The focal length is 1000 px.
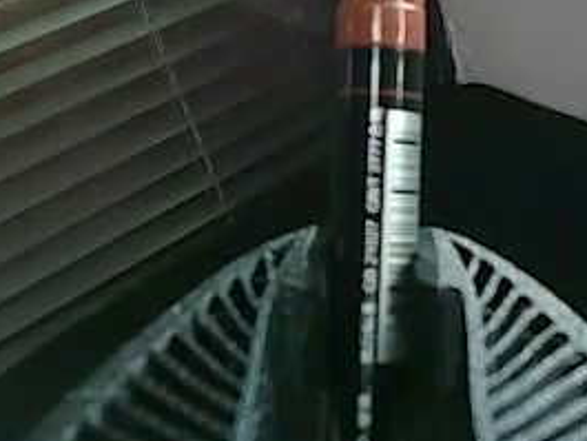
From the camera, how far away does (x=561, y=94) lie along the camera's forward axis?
0.673m

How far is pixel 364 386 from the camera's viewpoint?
0.417 ft

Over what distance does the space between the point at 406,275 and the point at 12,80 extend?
1.607ft

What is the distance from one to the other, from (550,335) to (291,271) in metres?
0.033

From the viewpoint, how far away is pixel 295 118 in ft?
2.233

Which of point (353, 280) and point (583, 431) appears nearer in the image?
point (583, 431)

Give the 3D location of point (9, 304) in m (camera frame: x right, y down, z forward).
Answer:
(-0.162, 0.047, 0.623)

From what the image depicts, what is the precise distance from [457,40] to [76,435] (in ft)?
2.199

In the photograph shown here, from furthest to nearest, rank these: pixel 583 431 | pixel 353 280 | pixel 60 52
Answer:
pixel 60 52 > pixel 353 280 > pixel 583 431

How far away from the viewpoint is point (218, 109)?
64.8 cm

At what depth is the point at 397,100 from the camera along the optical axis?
13.1 cm

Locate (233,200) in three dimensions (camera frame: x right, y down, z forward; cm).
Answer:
(-3.9, -1.4, 67.5)

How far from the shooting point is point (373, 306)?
0.128 metres

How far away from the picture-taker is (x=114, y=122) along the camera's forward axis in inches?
24.29

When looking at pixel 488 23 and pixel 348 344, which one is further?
pixel 488 23

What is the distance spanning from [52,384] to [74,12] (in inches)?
8.31

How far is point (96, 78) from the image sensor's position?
60.3cm

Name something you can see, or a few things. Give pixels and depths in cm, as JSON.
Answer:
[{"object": "marker", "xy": [379, 151], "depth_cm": 13.0}]
